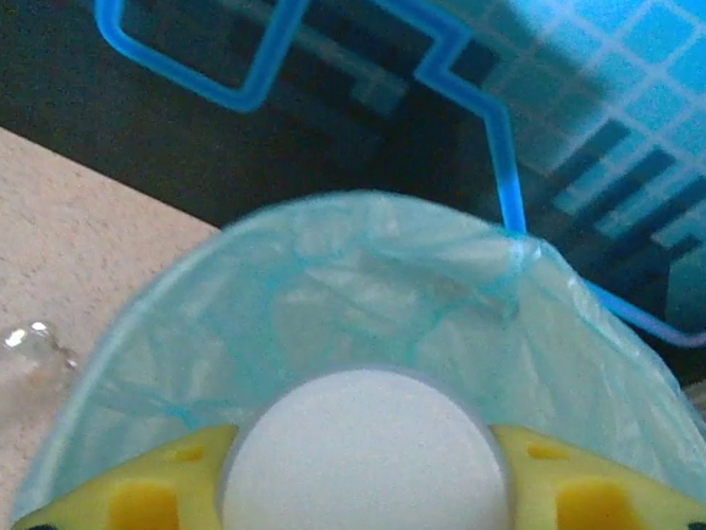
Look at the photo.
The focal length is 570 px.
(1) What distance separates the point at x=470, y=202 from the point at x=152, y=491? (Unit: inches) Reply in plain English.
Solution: Close to 16.7 inches.
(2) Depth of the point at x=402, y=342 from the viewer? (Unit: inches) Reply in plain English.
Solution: Estimated at 11.4 inches.
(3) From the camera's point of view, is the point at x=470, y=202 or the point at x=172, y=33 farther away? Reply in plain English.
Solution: I'd go with the point at x=470, y=202.
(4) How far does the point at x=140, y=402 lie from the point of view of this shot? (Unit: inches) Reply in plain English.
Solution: It's 6.2 inches away.
